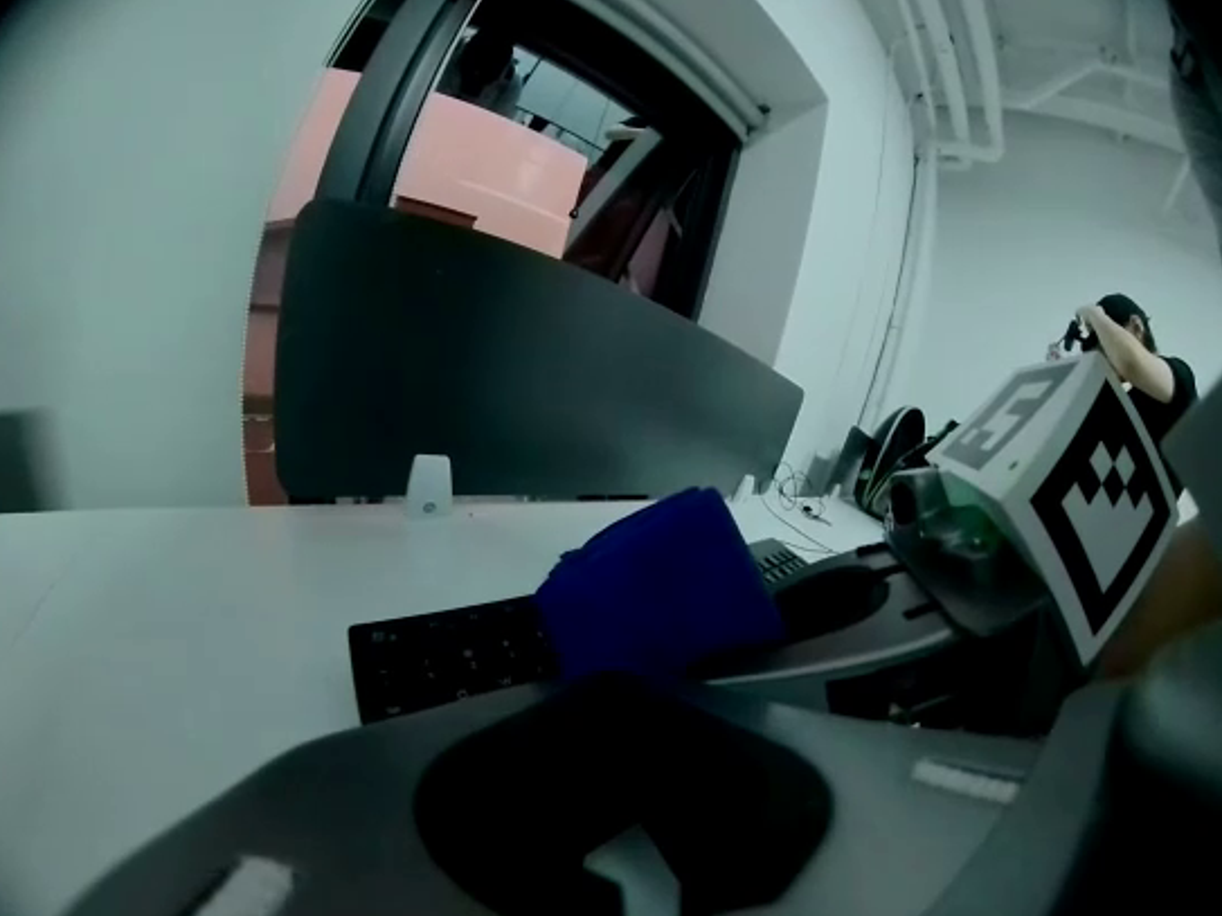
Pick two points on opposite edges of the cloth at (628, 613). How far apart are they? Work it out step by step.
Actual span ≈ 9.2 cm
Opposite edges: (551, 649), (753, 556)
Apparent span = √((753 - 551)² + (649 - 556)²) = 222 px
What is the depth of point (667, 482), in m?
0.497
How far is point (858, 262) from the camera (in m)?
0.769
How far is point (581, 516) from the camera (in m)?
0.399
